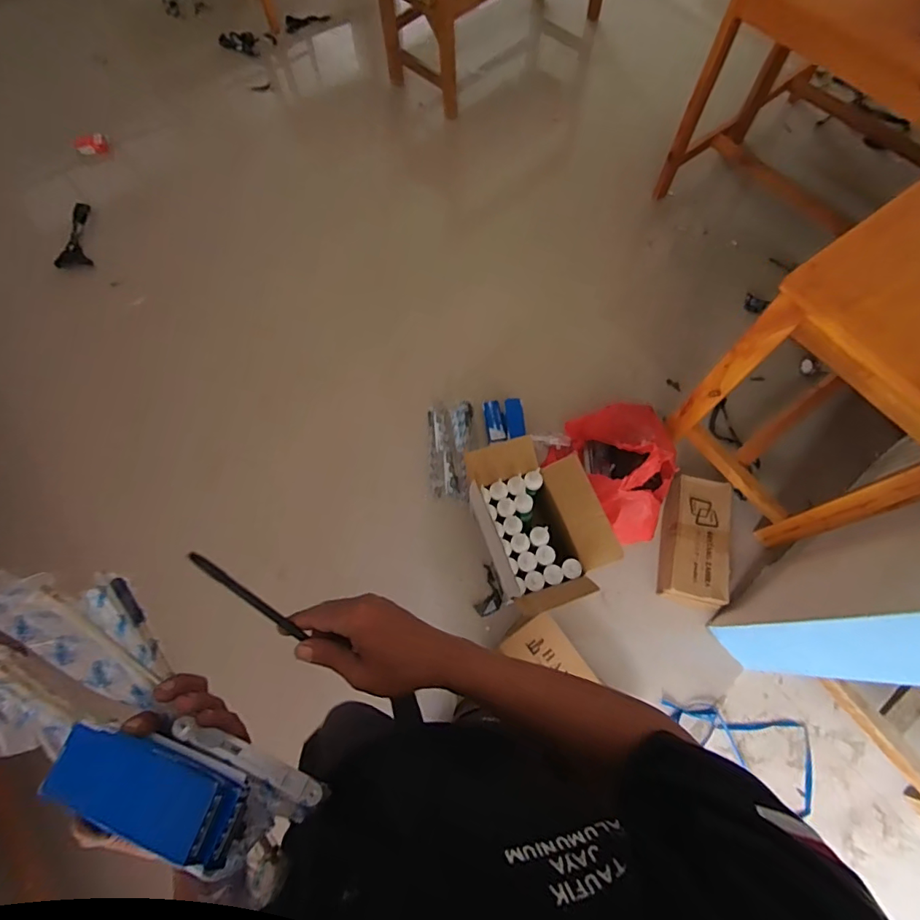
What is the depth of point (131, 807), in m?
0.350
